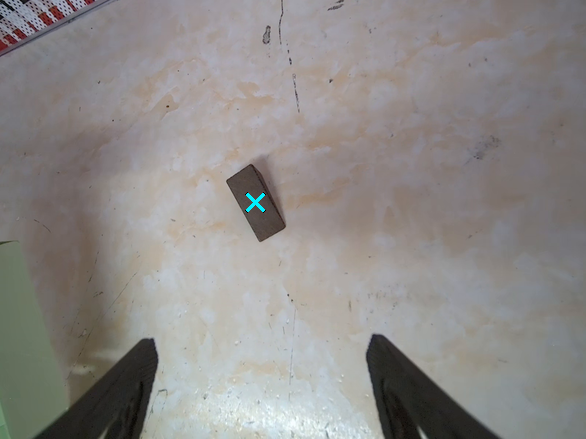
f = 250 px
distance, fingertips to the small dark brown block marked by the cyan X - 15.0 centimeters
